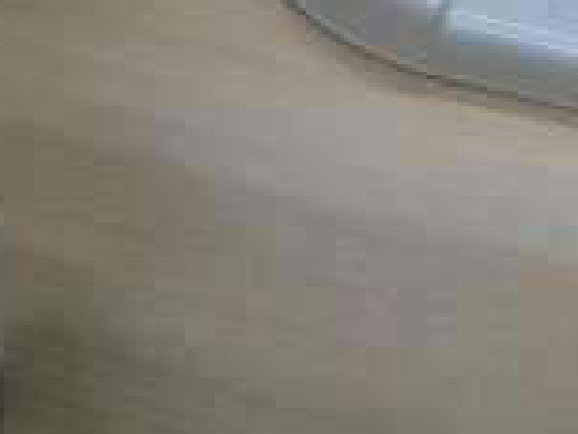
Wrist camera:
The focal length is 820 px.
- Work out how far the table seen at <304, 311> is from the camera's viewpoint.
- Roughly 10.4 centimeters.
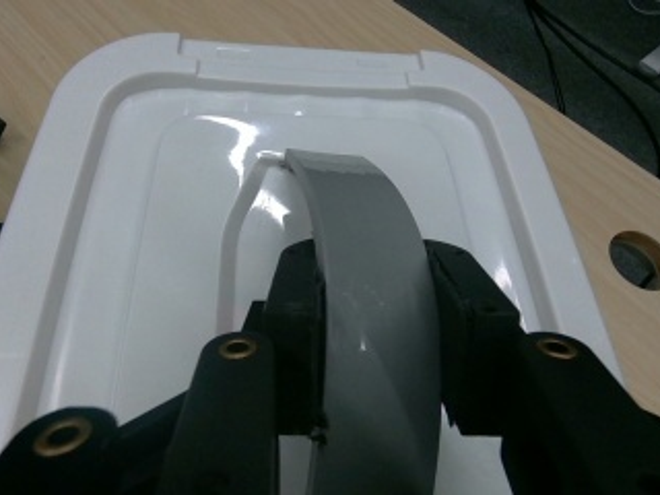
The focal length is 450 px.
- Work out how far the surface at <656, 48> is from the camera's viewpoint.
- Roughly 142.1 centimeters.
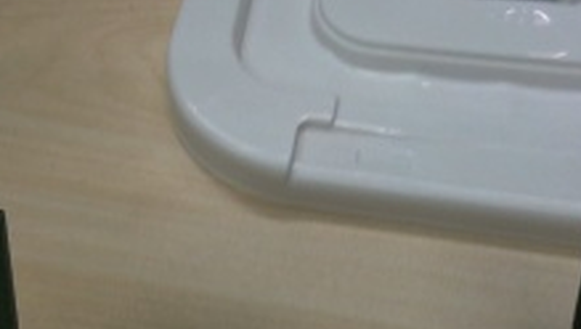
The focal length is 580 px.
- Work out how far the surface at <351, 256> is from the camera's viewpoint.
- Roughly 12.7 centimeters.
